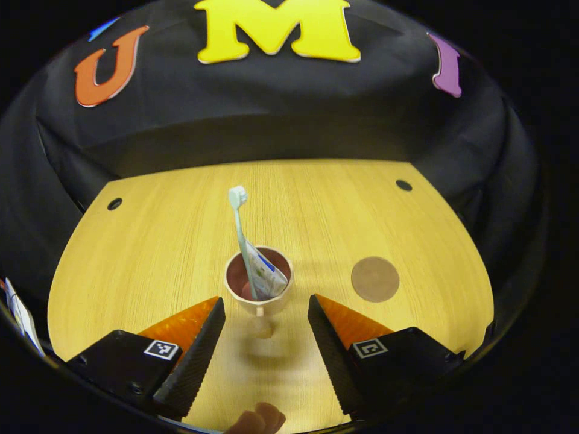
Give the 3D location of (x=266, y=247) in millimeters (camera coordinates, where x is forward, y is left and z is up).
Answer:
(203, 24, -37)

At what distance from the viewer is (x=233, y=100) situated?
32.4cm

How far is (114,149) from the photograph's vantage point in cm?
33.8

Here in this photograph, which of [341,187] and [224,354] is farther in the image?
[341,187]

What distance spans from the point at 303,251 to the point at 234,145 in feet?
1.060

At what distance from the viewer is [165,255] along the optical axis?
10.85 inches

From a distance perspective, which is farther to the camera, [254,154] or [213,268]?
[254,154]

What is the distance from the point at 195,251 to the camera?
0.948 ft

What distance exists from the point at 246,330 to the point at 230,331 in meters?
0.022

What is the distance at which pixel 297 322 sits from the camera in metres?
0.219

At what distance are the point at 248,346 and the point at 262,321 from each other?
1.76 inches

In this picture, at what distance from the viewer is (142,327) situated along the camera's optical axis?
0.177m

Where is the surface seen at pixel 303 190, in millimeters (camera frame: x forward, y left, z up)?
(407, -31, 63)

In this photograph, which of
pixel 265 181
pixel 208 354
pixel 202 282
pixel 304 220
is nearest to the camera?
pixel 208 354

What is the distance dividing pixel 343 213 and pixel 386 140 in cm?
29.0

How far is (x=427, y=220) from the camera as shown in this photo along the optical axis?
1.168 ft

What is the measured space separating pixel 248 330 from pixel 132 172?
1.864 feet

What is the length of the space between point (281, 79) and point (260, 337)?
0.501 meters

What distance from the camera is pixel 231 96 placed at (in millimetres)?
317

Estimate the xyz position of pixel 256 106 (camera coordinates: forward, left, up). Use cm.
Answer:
(34.2, 6.3, 26.5)

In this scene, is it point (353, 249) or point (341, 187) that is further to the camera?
point (341, 187)

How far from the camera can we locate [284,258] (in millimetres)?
196

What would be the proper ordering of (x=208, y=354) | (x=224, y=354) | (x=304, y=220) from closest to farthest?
(x=208, y=354)
(x=224, y=354)
(x=304, y=220)
